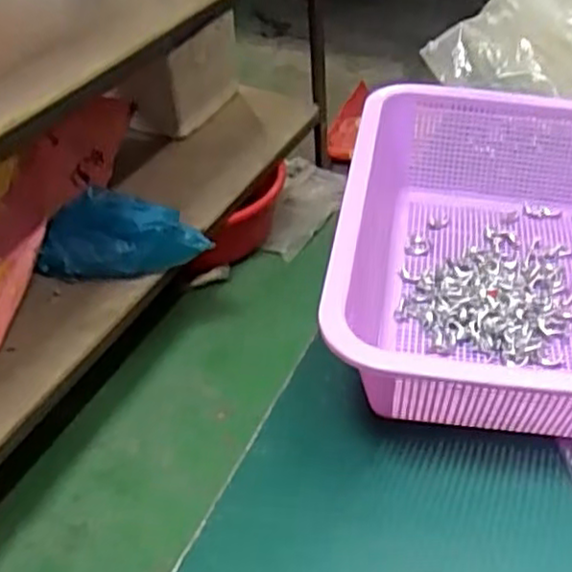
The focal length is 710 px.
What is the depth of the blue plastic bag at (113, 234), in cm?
124.9
